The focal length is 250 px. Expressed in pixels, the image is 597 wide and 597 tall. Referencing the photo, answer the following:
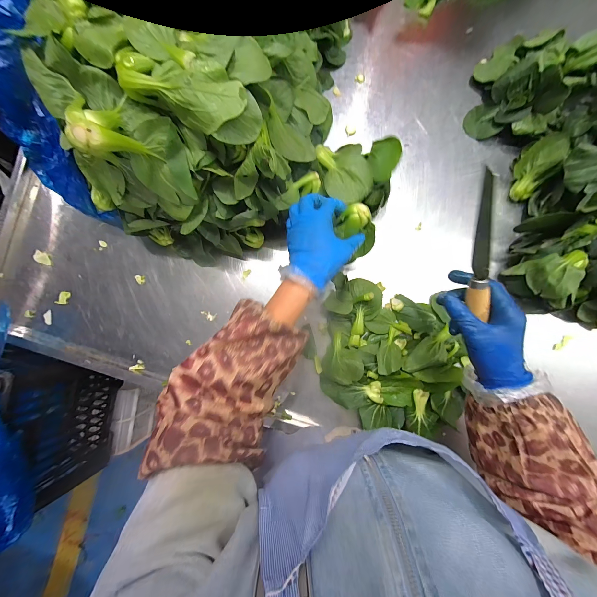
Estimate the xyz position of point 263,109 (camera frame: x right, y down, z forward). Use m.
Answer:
(-0.044, -0.239, 0.319)

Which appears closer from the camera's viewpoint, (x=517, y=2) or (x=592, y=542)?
(x=592, y=542)

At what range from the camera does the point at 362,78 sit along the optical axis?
0.481m

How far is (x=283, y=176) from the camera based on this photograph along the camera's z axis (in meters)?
0.306

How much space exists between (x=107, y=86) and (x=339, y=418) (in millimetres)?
561

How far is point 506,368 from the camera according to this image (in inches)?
10.58

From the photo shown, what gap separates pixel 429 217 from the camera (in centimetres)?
44.7

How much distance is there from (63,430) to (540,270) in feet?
3.357

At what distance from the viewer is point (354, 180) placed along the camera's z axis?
1.336ft

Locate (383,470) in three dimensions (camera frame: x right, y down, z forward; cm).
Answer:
(7.9, 15.9, 23.3)

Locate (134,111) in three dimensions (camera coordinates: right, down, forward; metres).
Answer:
(-0.198, -0.227, 0.307)

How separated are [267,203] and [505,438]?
16.25 inches

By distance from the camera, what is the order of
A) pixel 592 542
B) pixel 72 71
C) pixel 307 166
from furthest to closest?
pixel 307 166 > pixel 72 71 > pixel 592 542

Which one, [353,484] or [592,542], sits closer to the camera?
[353,484]

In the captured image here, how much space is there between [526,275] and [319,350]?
1.129ft

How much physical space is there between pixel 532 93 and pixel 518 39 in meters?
0.144

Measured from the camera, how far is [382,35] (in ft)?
1.589

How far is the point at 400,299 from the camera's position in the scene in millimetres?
441

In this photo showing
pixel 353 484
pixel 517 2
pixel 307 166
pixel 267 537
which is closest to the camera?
pixel 267 537

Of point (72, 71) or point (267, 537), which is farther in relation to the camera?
point (72, 71)

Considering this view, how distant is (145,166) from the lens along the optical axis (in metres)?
0.325

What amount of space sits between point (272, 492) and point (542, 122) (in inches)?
24.69

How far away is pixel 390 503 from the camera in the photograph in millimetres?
198
